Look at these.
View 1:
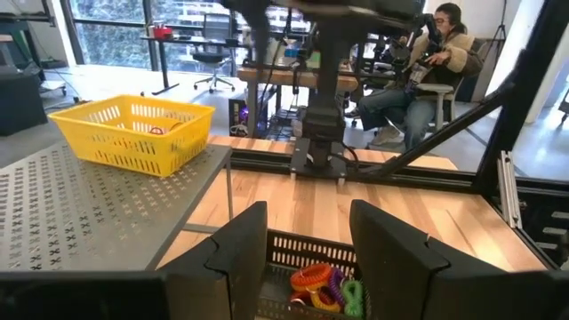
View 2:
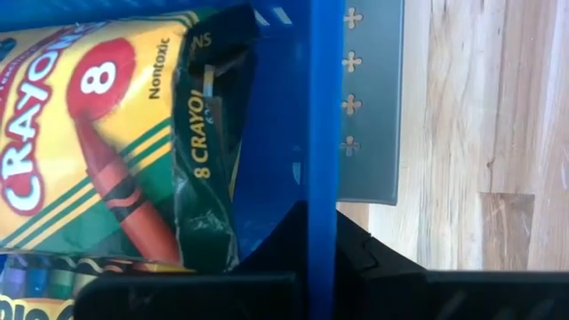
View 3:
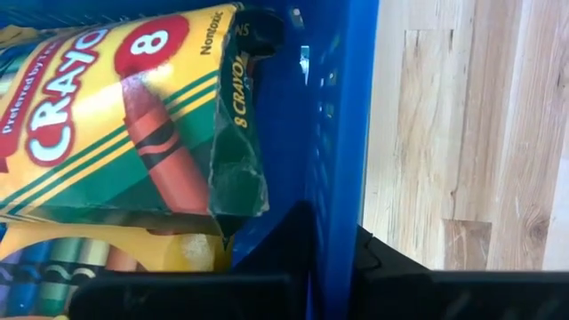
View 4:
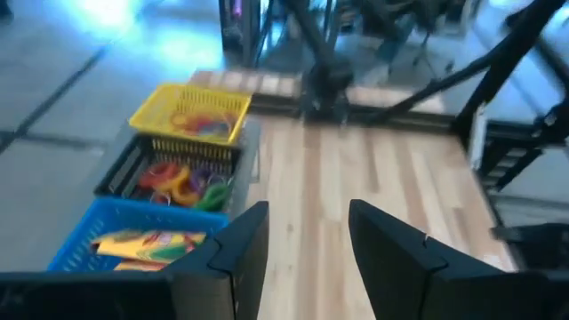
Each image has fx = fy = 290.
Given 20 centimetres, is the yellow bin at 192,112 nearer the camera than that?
No
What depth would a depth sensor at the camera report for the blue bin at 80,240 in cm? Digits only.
33.8
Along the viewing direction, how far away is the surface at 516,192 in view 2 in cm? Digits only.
23.7
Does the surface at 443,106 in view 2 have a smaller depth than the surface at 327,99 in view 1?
Yes
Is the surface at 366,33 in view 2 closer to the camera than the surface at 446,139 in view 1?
Yes
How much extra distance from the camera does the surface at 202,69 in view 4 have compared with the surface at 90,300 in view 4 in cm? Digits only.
83.1
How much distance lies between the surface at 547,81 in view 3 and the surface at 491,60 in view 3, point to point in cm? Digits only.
4.5
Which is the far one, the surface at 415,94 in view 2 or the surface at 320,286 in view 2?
surface at 415,94 in view 2
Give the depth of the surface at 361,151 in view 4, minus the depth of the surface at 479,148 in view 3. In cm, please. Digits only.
44.8
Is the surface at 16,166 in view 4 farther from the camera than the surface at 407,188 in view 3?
Yes
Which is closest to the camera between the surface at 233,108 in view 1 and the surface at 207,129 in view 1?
surface at 207,129 in view 1
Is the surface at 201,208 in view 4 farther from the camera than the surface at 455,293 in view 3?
Yes
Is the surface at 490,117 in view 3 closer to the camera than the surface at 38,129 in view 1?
Yes
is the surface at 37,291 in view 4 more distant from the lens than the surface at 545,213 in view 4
No
